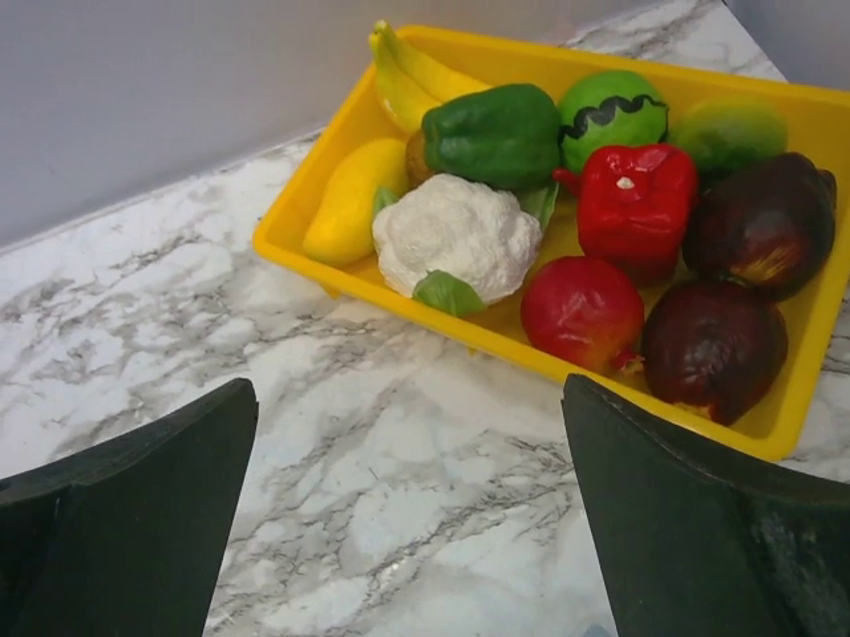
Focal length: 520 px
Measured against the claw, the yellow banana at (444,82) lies right.
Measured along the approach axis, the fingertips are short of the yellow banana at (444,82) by 35 cm.
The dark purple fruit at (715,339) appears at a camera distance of 28 cm.
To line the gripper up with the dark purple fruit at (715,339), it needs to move 16 cm to the right.
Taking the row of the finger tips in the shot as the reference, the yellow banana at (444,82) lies above it.
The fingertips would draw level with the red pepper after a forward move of 17 cm.
